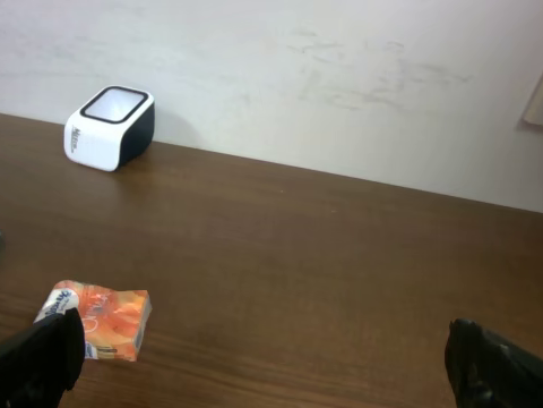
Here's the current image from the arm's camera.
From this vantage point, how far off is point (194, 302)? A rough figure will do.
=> 329 millimetres.
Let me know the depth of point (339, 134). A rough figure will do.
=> 602 millimetres.
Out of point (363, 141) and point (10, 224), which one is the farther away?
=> Point (363, 141).
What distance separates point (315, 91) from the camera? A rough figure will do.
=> 572 millimetres.
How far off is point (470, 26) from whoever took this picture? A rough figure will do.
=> 512 millimetres.
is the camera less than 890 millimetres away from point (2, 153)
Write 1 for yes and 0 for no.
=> 1
